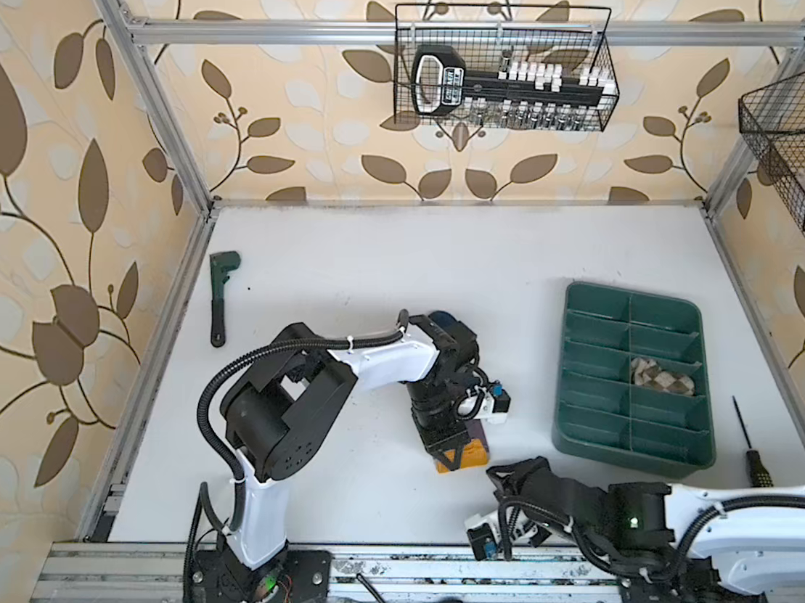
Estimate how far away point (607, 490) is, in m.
0.632
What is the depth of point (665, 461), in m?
0.765
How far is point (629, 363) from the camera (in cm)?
91.0
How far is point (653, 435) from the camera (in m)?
0.894
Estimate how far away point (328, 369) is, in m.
0.512
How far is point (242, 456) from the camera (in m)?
0.538
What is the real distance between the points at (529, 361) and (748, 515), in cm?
46.3
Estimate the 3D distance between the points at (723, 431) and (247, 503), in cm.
75.6
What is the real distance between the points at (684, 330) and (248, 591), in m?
0.787
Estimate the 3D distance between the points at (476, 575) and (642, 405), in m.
0.388
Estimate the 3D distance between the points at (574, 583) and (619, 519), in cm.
21.9
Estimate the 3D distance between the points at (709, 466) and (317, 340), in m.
0.612
